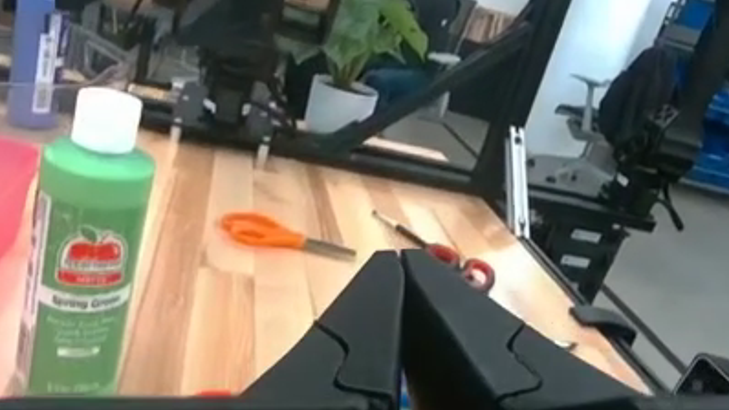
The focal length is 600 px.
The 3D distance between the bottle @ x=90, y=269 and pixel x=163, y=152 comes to 41 cm.
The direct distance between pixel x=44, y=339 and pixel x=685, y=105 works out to 83 cm.
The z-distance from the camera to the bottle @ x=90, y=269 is 27 cm.
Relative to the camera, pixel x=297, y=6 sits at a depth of 32 cm.
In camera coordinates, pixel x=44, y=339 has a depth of 28 cm.
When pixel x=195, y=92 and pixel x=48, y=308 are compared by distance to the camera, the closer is pixel x=48, y=308.
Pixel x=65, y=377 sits 28 cm from the camera.
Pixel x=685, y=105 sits 82 cm from the camera.
